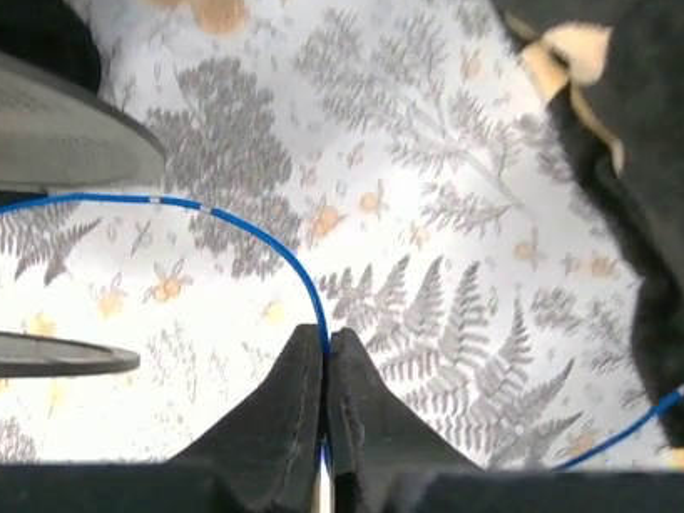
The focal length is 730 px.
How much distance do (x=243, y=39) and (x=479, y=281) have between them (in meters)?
0.195

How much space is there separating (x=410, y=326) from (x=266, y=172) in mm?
118

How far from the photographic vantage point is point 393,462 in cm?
8.0

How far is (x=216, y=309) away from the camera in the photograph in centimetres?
40.4

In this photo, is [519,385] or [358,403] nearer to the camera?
[358,403]

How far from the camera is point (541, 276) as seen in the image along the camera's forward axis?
0.392m

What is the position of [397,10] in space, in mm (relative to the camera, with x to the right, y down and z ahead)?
(32, -142, 417)

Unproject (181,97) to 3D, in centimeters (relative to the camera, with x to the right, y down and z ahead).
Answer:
(-9.4, -9.3, 42.1)

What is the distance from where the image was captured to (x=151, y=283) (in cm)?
40.8

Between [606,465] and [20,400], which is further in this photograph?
[20,400]

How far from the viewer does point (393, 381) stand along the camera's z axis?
15.41 inches

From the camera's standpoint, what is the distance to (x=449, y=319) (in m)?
0.393

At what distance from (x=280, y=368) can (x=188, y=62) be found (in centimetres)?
34.6

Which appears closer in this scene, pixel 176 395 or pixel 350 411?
pixel 350 411

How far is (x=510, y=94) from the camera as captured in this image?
406mm

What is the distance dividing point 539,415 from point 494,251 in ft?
0.296

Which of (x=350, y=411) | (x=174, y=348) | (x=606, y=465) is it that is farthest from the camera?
(x=174, y=348)

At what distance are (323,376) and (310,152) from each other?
0.308 metres

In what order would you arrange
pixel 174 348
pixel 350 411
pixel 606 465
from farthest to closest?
pixel 174 348
pixel 606 465
pixel 350 411

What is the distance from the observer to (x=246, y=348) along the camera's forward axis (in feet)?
1.312

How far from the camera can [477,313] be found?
39.3cm

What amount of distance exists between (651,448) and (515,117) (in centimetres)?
19.1

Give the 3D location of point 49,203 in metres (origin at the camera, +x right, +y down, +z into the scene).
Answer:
(-0.171, -0.031, 0.418)
